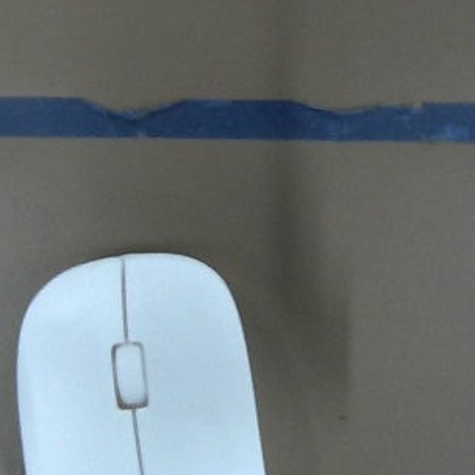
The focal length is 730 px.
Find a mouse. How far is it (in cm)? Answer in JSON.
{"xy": [150, 432], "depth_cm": 17.1}
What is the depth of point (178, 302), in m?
0.174
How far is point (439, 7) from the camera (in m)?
0.179
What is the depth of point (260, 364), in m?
0.194
